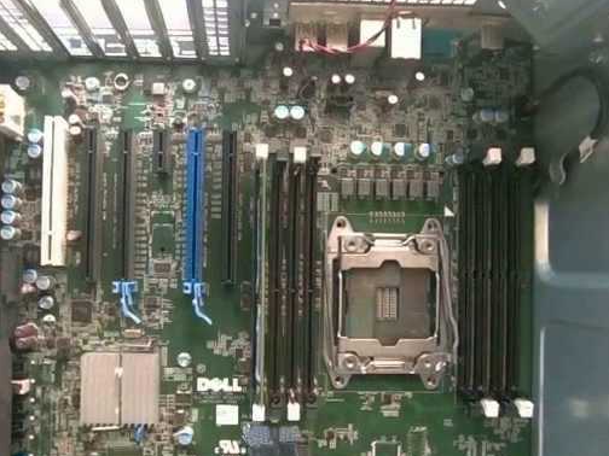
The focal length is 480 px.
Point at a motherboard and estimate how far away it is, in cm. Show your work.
Position in the image: (280, 244)
Edges: (23, 277), (530, 278)
Size in pixels = sqrt((530 - 23)**2 + (278 - 277)**2) = 507 px
True size ~ 30.7 cm
Depth = focal length * true size / size in pixels = 480 * 30.7 / 507 = 29.1 cm
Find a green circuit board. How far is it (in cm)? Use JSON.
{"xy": [388, 427], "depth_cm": 28.8}
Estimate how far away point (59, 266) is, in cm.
28.5
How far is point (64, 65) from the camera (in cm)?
28.8
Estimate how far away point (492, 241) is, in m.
0.291
